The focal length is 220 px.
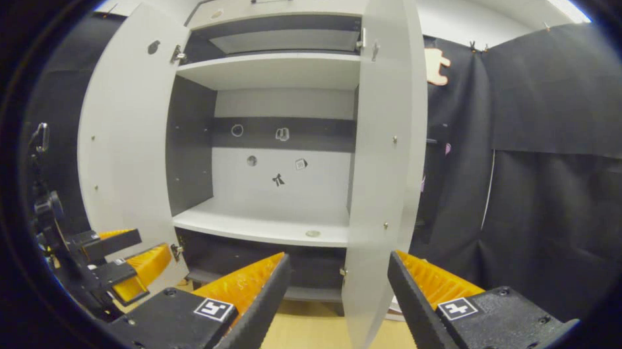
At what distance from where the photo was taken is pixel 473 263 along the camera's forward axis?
92.8 cm

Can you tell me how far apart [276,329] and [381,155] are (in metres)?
0.620

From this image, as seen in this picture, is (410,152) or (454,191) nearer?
(410,152)

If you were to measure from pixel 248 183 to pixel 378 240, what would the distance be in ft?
1.978

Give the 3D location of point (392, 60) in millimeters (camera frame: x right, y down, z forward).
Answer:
(89, -148, 194)

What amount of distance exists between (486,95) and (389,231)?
1269 mm

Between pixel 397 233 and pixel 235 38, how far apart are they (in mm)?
744

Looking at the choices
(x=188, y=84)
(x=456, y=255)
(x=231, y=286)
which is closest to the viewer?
(x=231, y=286)

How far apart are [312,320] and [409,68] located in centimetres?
71.0

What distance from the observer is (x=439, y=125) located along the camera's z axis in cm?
87.9

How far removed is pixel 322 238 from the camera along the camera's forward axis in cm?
48.4

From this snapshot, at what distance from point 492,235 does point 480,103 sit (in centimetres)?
86.8

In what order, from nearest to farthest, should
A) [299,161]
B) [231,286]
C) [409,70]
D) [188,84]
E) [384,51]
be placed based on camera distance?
[231,286]
[409,70]
[384,51]
[188,84]
[299,161]

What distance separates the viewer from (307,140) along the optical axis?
71.2 cm

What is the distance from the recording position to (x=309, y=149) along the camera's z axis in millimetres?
717

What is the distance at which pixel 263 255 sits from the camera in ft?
2.180

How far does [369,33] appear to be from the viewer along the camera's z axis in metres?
0.307

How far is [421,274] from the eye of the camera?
10.3 cm

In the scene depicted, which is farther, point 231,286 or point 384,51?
point 384,51

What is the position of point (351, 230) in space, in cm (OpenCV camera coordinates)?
(8.5, 13.7, 43.5)

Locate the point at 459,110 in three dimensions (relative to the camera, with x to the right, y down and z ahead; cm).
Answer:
(76.5, -38.5, 85.9)

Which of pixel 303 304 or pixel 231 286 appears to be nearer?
pixel 231 286

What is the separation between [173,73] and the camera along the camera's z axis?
0.408 metres
